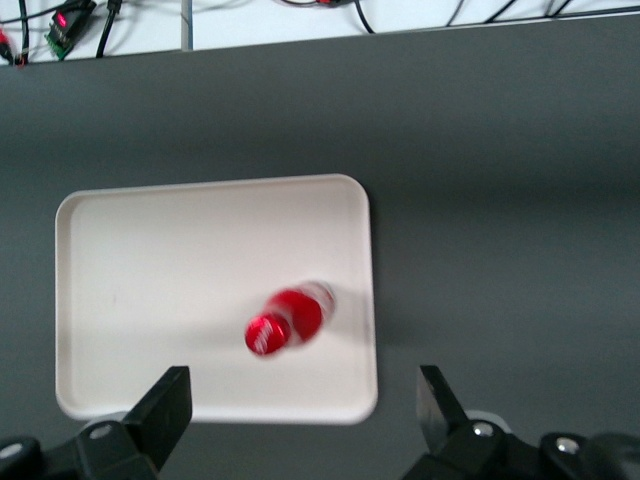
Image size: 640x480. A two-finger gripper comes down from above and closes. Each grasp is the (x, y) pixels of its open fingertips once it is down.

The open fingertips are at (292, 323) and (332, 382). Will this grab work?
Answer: No

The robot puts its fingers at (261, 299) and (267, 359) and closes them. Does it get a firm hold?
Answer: Yes

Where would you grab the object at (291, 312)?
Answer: [[265, 292], [308, 353]]

